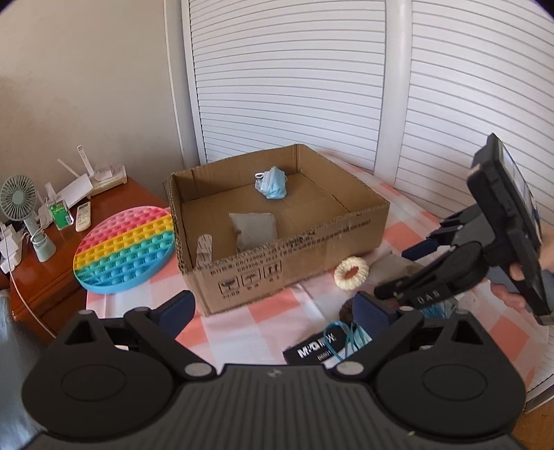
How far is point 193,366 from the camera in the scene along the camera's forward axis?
0.200 ft

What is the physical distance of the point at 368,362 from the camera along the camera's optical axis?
61 mm

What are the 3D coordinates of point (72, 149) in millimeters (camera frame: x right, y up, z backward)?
(-667, 275, -627)

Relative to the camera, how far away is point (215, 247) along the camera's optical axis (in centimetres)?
34.4

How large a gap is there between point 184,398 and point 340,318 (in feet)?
0.79

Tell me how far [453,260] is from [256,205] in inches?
12.36

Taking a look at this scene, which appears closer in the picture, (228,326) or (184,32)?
(228,326)

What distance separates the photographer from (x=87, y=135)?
0.65 m

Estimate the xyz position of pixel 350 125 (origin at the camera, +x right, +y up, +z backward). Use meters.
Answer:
(0.176, 0.246, -0.542)

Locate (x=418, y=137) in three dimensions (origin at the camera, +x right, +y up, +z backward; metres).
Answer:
(0.277, 0.183, -0.419)

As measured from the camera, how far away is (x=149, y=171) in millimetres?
906

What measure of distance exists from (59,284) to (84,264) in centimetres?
17.2

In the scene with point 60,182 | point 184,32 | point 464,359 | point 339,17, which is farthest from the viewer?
point 184,32

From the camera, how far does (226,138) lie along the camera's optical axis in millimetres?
859

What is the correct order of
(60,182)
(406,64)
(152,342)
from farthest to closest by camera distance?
(60,182)
(406,64)
(152,342)

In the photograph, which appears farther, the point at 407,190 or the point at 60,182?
the point at 60,182

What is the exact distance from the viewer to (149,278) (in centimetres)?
32.4

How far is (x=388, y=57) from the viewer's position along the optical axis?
14.33 inches

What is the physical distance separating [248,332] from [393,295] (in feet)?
0.51

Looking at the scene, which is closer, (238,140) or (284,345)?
(284,345)

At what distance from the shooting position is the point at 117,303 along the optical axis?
0.950 ft

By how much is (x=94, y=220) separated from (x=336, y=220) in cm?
58.3

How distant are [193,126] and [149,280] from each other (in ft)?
2.65
